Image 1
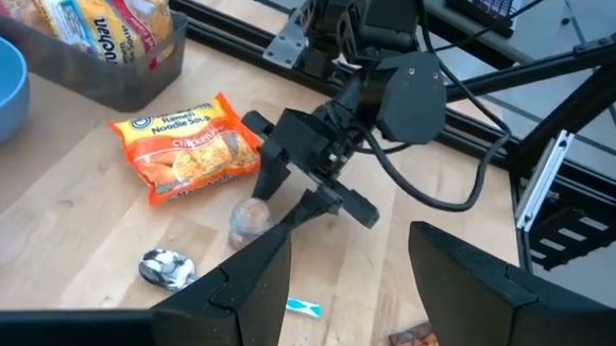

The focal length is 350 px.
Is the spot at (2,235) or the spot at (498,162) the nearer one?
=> the spot at (2,235)
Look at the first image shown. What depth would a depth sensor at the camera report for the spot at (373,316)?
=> 357 millimeters
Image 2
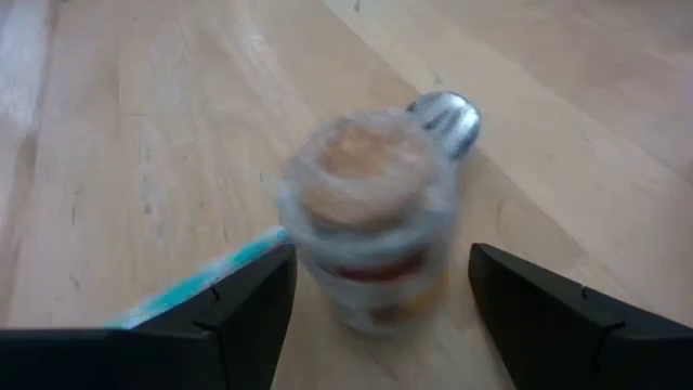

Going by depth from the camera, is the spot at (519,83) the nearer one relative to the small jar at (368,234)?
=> no
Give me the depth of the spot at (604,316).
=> 62 millimeters
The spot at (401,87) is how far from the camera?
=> 176 millimeters
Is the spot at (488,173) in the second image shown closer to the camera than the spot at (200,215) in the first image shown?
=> yes
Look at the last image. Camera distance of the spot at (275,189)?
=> 147 millimeters
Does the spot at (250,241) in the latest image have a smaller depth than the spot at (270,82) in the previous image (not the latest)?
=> yes
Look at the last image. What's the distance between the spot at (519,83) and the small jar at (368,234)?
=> 128 millimeters
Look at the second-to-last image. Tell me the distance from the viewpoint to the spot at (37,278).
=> 304 millimeters
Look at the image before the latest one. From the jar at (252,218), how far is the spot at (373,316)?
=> 165 millimeters
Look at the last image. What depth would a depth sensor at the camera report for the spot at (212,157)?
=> 166 millimeters
